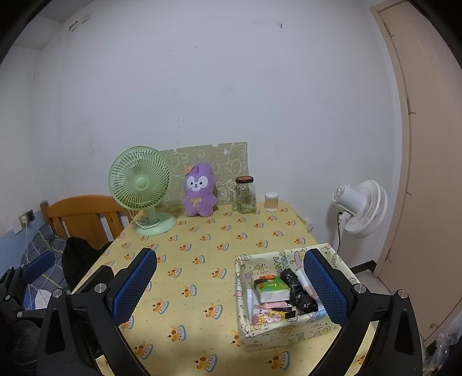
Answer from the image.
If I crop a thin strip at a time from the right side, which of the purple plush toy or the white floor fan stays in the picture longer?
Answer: The purple plush toy
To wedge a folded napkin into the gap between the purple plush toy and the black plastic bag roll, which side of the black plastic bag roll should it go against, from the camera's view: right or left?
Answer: Left
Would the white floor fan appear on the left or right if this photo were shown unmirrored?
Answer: Right
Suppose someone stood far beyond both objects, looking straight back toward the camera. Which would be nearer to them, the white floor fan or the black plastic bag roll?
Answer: The white floor fan
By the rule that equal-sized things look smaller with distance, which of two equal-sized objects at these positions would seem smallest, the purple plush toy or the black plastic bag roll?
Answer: The purple plush toy
